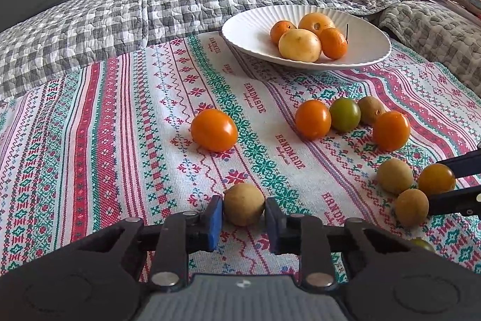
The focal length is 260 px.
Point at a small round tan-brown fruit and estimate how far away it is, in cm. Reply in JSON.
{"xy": [244, 199], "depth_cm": 14.8}
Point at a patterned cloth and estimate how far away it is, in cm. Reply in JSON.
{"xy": [97, 147], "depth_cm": 21.0}
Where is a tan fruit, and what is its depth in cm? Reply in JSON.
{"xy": [300, 45], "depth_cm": 27.6}
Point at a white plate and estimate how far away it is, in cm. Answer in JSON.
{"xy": [247, 29], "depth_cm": 33.3}
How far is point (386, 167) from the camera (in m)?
0.168
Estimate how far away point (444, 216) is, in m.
0.149
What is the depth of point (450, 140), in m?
0.200
